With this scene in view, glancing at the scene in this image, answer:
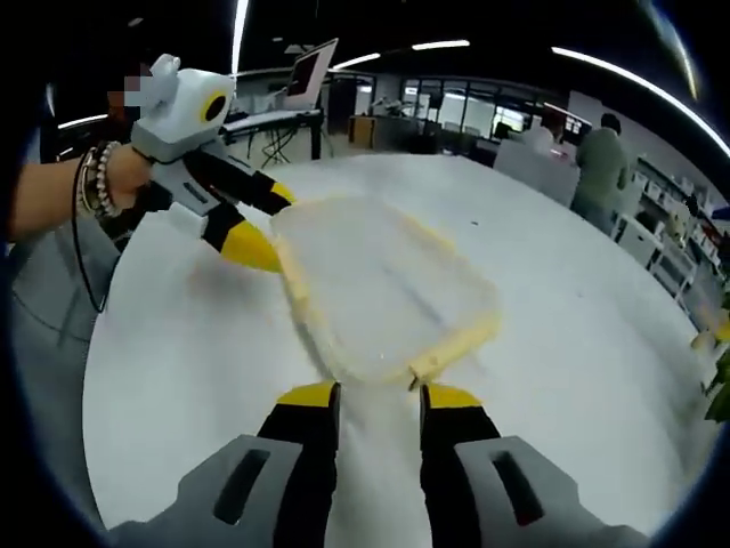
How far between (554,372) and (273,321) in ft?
0.849

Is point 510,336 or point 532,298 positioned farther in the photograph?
point 532,298

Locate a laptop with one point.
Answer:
(310, 71)

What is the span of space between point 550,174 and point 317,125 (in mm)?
1101

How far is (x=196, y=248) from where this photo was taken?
262mm

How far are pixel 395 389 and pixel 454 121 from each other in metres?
6.139

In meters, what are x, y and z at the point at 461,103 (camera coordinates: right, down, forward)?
(2.064, -4.136, 4.346)

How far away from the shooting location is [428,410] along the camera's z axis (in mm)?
84

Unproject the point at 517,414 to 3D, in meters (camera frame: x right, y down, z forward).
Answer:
(0.108, 0.103, 0.137)

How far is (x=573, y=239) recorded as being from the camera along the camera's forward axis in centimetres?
41.9

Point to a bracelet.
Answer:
[94,183]

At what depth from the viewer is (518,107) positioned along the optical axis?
3695mm

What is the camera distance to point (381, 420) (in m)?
0.137

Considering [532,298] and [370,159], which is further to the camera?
[370,159]

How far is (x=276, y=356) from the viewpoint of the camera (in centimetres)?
16.5

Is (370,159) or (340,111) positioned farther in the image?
(340,111)

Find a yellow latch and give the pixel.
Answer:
(454, 343)

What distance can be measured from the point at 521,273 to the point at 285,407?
1.023ft

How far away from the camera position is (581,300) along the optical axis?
0.811ft

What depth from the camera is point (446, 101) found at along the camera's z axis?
14.422ft
